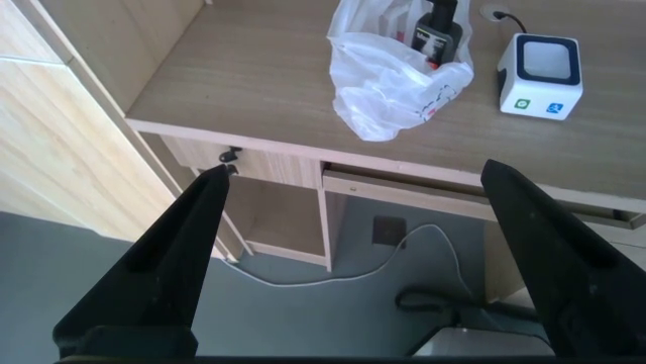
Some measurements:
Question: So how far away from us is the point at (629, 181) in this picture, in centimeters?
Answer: About 45.3 centimeters.

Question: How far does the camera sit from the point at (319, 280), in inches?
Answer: Roughly 43.9 inches.

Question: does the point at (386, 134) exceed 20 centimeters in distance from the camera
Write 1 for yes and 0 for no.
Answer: 1

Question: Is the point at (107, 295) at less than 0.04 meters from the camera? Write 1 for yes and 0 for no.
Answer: 0

